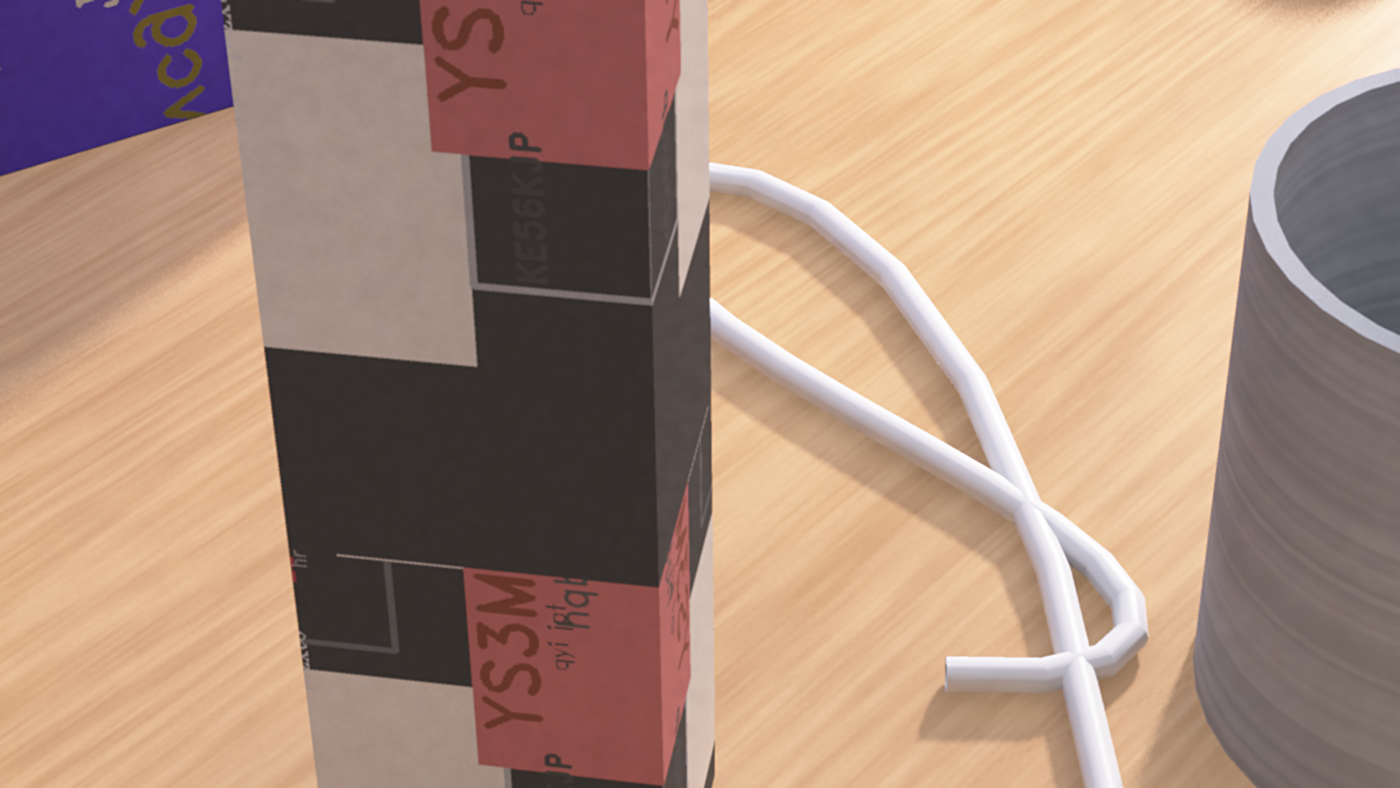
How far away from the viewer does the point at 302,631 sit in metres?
0.362

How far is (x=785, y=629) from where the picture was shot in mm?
443

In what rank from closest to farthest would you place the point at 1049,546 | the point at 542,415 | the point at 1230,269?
1. the point at 542,415
2. the point at 1049,546
3. the point at 1230,269

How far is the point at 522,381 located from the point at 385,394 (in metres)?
0.016

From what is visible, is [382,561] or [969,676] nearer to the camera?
[382,561]

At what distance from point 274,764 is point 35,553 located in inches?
2.45

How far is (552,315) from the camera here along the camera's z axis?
32.7cm

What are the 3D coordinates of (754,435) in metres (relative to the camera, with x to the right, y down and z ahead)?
(0.009, 0.007, 0.480)

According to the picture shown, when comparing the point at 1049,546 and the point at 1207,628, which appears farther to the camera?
the point at 1049,546

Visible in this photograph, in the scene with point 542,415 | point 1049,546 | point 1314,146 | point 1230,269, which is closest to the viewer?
point 542,415

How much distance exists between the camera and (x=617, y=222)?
31.8cm

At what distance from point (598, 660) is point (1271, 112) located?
0.806 ft

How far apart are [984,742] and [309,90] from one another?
15.9 centimetres

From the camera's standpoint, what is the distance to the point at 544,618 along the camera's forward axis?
354mm

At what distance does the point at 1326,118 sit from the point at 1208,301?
10.6cm

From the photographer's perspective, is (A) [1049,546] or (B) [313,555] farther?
(A) [1049,546]

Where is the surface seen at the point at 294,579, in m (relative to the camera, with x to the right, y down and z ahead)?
(-0.048, 0.022, 0.357)

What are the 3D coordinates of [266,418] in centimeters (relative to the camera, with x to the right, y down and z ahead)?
(-7.0, 0.4, 48.5)

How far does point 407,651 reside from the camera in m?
0.361

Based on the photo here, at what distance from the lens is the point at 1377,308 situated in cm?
43.3

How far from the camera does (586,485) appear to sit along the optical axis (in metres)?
0.341

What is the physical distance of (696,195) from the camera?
34.9cm

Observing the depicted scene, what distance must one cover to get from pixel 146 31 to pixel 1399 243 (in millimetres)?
234
